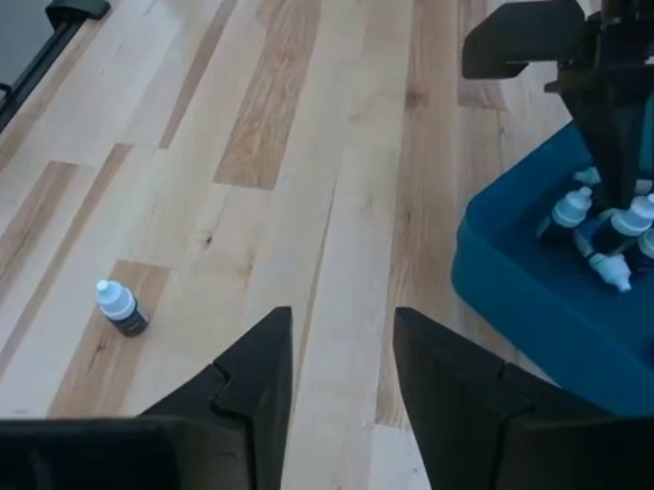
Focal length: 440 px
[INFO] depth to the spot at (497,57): 212 mm
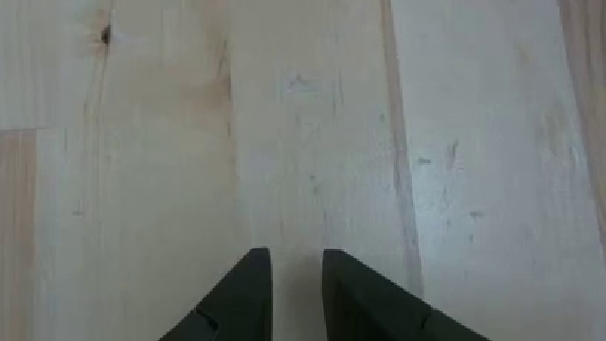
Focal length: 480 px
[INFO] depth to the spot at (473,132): 127 mm
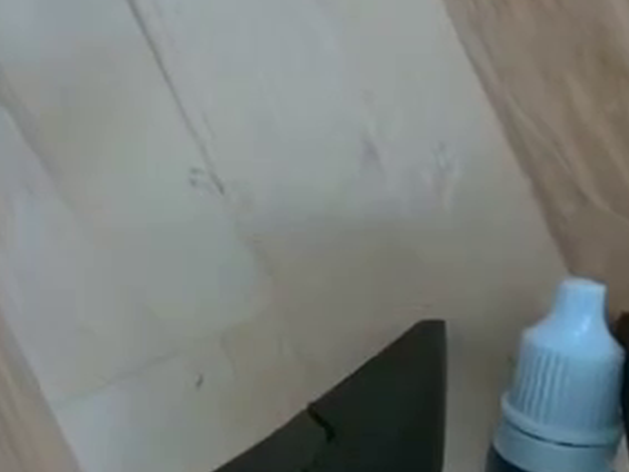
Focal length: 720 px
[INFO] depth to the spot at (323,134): 105 mm
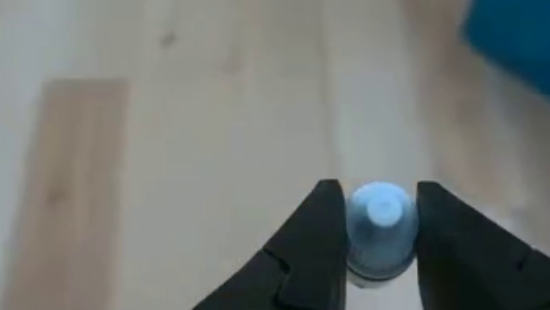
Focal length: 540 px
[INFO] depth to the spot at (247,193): 238 mm
